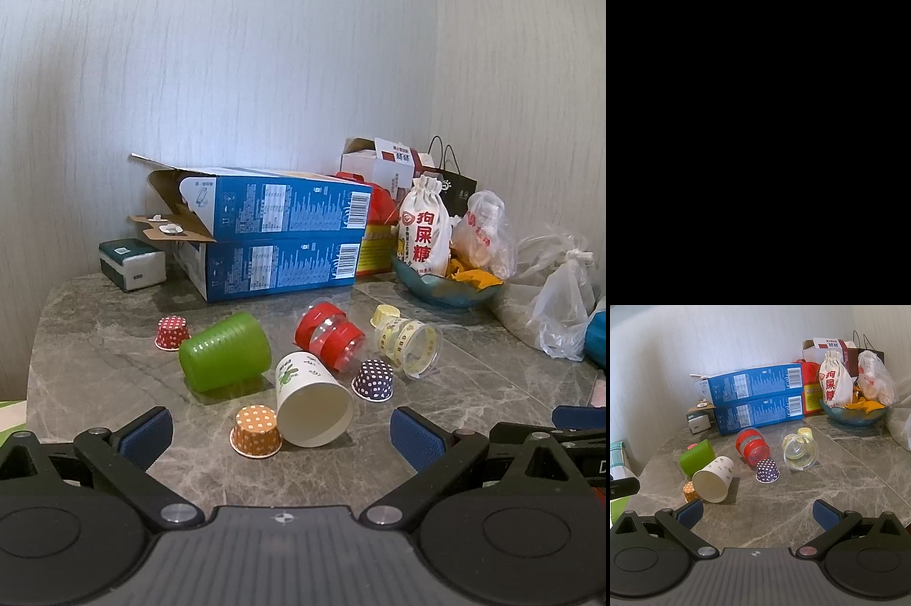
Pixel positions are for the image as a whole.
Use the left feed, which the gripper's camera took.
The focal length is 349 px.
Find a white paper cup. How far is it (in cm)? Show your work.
Location: (312, 401)
Opposite edges: (276, 401), (352, 396)
Size in pixels = √((352 - 276)² + (401 - 396)²) = 76 px
True size ≈ 6.5 cm
Distance = focal length × true size / size in pixels = 349 × 6.5 / 76 = 29.8 cm
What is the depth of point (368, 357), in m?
0.450
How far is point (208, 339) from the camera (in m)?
0.346
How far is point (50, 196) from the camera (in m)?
0.526
